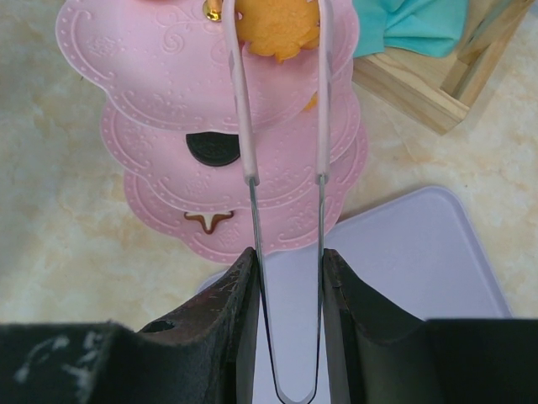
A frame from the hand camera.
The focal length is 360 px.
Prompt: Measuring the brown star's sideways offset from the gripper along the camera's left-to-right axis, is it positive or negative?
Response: negative

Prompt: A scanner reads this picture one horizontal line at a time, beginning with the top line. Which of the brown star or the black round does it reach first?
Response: the black round

